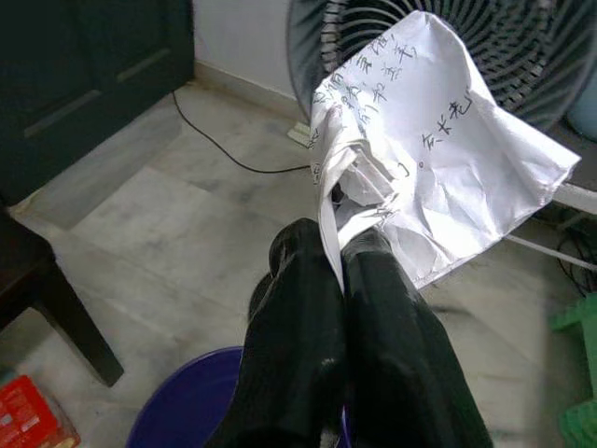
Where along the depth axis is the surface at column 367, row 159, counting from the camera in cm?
9.5 centimeters
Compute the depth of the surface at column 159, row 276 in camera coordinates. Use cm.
87.3 centimeters
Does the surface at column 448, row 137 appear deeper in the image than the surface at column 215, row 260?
no
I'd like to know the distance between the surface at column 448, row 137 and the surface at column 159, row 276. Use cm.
86.4 centimeters
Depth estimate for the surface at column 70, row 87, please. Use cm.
92.5 centimeters
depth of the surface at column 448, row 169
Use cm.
9.9 centimeters
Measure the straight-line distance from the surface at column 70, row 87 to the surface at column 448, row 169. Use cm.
106.4 centimeters
